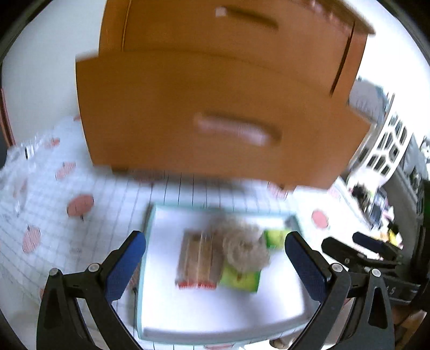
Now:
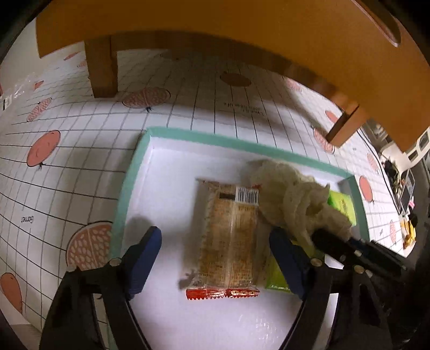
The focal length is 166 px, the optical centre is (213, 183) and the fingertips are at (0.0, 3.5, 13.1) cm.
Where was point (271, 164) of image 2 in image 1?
[226, 220]
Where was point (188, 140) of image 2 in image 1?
[178, 208]
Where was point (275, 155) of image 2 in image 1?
[231, 213]
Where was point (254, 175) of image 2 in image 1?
[214, 227]
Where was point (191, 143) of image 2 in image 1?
[179, 210]
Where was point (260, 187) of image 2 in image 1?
[215, 234]
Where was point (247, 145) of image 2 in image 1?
[212, 210]
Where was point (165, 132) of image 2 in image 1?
[164, 205]
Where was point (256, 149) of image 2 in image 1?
[217, 211]
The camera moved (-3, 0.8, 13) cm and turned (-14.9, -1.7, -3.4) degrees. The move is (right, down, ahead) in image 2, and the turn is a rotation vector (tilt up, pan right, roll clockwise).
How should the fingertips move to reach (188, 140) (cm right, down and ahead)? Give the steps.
Match in image 1: (178, 208)
Lens distortion: too large to triangulate
Depth ≈ 15.1 cm
Right of the camera ≈ -2.4 cm
Down from the camera ≈ -4.0 cm
Offset = (right, down, depth) - fingertips = (-2.4, -4.0, 15.1) - (0.0, 3.5, 13.1) = (-2.4, -7.5, 2.0) cm
Between the fingers? no
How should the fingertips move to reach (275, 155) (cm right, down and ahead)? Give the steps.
Match in image 1: (231, 213)
Lens distortion: too large to triangulate
Depth ≈ 16.6 cm
Right of the camera ≈ 6.5 cm
Down from the camera ≈ -2.9 cm
Offset = (right, down, depth) - fingertips = (6.5, -2.9, 16.6) - (0.0, 3.5, 13.1) = (6.5, -6.4, 3.5) cm
Between the fingers? no
